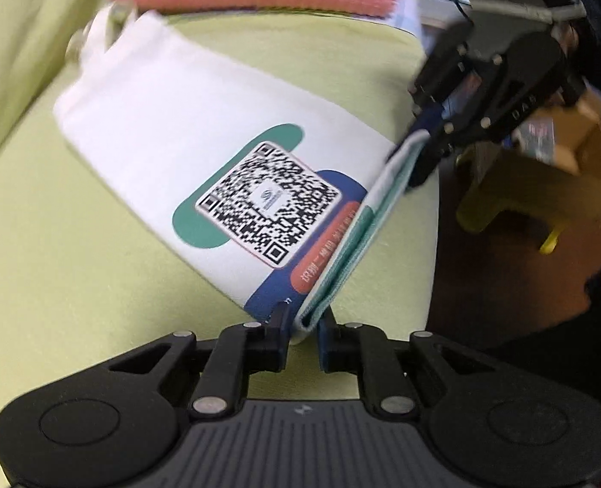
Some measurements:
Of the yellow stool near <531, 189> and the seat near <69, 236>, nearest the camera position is the seat.
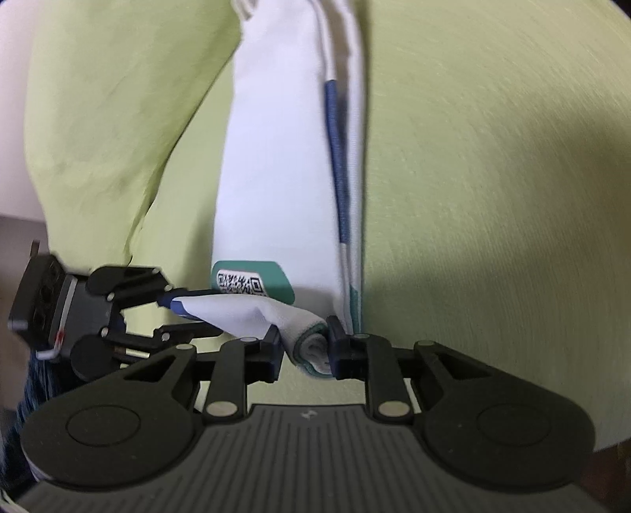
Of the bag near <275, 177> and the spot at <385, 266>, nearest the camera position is the spot at <385, 266>.
